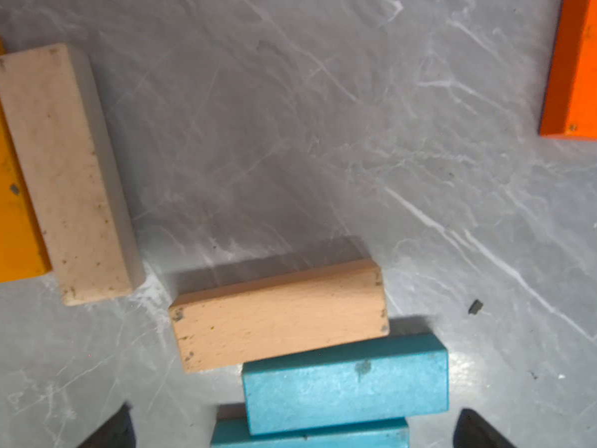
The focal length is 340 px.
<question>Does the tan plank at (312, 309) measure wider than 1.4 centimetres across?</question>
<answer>yes</answer>
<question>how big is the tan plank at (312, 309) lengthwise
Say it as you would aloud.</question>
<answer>nine centimetres</answer>
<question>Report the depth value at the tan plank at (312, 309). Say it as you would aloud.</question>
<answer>fourteen centimetres</answer>
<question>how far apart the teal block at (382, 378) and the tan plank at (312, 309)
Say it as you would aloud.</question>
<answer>four centimetres</answer>
